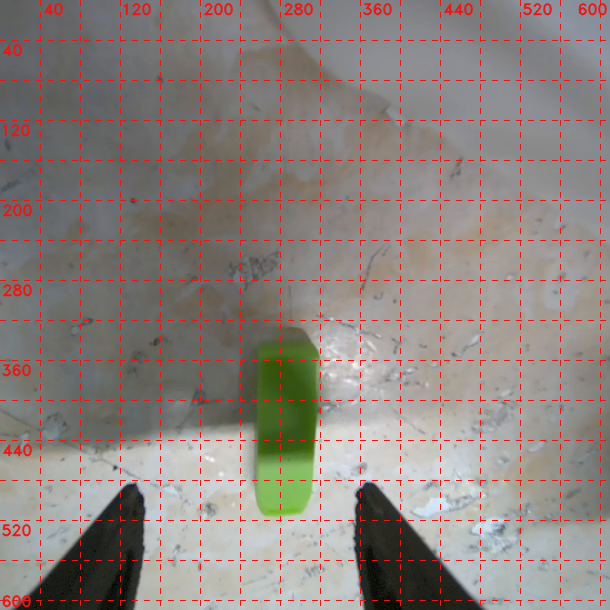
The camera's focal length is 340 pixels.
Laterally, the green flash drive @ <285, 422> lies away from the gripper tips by 7 millimetres to the right.
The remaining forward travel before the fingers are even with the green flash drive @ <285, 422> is 14 millimetres.
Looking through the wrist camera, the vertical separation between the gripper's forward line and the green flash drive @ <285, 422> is 12 millimetres up.
